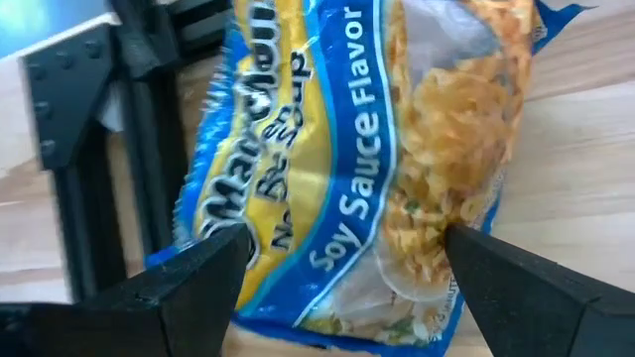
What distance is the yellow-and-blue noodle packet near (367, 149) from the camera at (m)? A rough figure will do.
Roughly 0.10 m.
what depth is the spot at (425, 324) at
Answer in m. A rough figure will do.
The depth is 0.12 m.
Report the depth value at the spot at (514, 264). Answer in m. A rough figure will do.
Roughly 0.08 m from the viewpoint.
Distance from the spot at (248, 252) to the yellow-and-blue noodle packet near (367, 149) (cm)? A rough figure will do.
Close to 5 cm.
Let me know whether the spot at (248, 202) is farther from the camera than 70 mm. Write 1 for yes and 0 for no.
1
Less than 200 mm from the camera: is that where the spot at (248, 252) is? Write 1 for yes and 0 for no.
1
